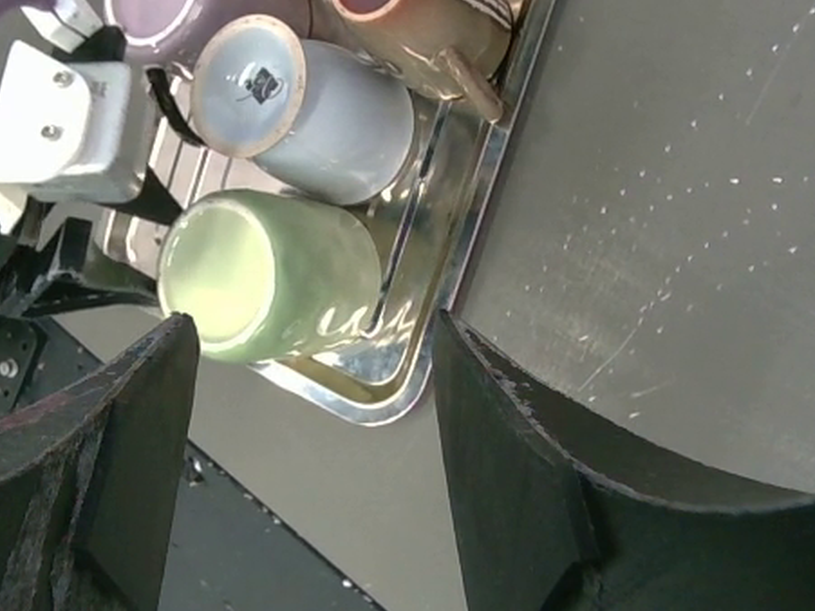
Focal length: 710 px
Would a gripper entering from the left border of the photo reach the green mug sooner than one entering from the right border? Yes
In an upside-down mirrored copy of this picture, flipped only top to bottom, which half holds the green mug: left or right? Left
